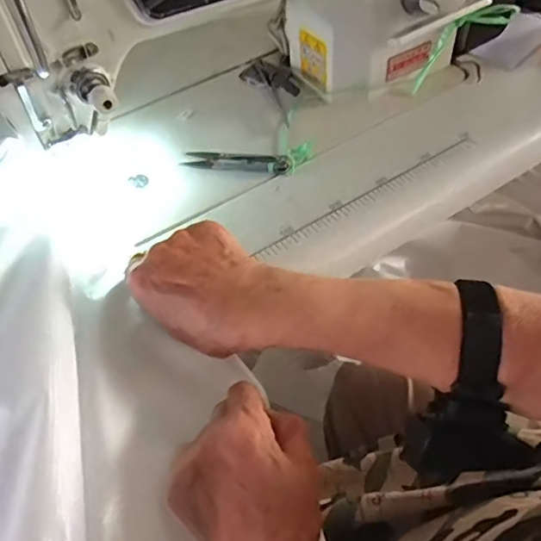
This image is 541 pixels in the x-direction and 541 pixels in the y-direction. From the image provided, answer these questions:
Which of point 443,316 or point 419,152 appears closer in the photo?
point 443,316

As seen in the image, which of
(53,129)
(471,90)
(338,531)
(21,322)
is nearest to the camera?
(21,322)

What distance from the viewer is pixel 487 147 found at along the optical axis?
0.492 metres

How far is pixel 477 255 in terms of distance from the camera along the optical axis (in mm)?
751

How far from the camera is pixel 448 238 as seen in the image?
2.451 feet

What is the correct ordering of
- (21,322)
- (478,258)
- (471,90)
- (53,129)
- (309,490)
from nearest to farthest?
(309,490)
(21,322)
(53,129)
(471,90)
(478,258)

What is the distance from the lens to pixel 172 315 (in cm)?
34.3

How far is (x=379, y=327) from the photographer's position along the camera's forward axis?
0.313 m

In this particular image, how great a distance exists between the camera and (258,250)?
0.434 metres

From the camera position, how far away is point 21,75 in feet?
1.163

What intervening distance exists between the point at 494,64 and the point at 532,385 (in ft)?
1.200

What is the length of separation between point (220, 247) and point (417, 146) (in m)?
0.230

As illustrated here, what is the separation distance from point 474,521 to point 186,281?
10.55 inches

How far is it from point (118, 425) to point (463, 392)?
20.8cm

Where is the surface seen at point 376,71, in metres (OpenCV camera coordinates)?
(0.100, -0.187, 0.508)

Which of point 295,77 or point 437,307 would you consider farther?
point 295,77

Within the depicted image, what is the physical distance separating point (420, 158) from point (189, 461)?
0.323m

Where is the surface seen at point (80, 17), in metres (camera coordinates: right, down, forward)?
(-0.123, -0.163, 0.348)

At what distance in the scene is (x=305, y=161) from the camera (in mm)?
487

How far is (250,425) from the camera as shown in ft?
0.975

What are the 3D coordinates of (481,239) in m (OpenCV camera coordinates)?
(0.289, -0.042, 0.742)

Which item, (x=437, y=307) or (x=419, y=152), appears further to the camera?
(x=419, y=152)

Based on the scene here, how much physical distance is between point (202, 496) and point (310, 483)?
5.9cm
